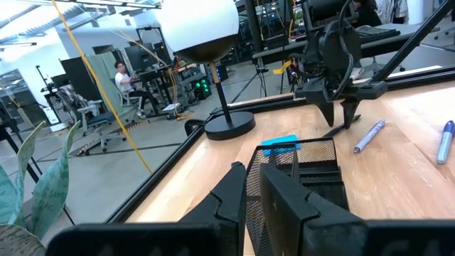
What side-to-side motion aligns the claw with the blue pen at pixel (443,146) (centimetres)?
Answer: 32 cm right
Where along the depth axis is the blue pen at pixel (443,146), counting from the camera (centimetres)?
Answer: approximately 35 cm
